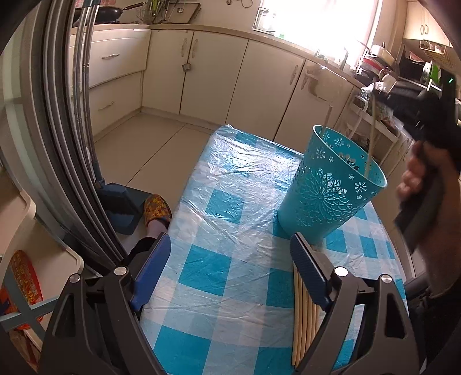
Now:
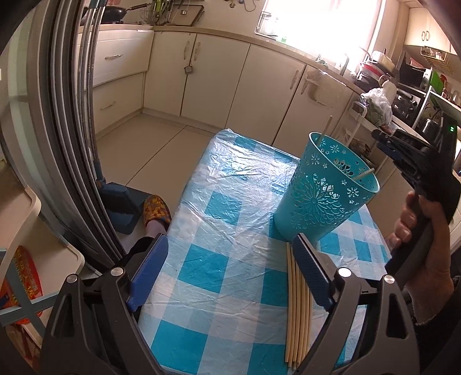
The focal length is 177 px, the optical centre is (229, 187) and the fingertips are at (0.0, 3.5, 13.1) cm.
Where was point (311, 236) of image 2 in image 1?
[316, 234]
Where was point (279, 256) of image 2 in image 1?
[284, 255]
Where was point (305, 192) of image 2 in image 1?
[310, 188]
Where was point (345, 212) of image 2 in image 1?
[352, 208]
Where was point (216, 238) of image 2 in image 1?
[218, 238]
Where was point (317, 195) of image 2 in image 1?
[324, 190]
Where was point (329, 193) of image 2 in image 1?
[335, 189]
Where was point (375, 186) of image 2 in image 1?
[382, 180]
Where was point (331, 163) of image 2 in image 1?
[337, 156]
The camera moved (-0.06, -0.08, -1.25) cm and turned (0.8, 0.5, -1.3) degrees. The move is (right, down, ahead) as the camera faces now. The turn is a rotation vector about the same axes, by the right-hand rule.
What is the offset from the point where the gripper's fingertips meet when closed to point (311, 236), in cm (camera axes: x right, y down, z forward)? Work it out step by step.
Same point in image 1: (316, 234)
Lens distortion: too large to triangulate
Estimated depth ≈ 25.2 cm
Right of the camera ≈ 13.0 cm
Down from the camera ≈ 7.8 cm
Offset = (right, down, depth) − fingertips = (13.0, 7.8, 25.2) − (0.0, 3.5, 13.1) = (13.0, 4.3, 12.1) cm
Is that point where the fingertips would close? no
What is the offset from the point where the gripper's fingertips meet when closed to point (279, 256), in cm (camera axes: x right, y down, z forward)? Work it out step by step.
Same point in image 1: (284, 255)
Lens distortion: small
Without the rotation = (284, 255) rotated by (-0.8, -0.5, 1.3) degrees = (281, 259)
Disparity in y = 259 − 256 = 3 px, too small to triangulate
Estimated depth ≈ 25.5 cm
Right of the camera ≈ 7.9 cm
Down from the camera ≈ 10.8 cm
Offset = (right, down, depth) − fingertips = (7.9, 10.8, 25.5) − (0.0, 3.5, 13.1) = (7.9, 7.3, 12.4) cm
Is that point where the fingertips would close? no
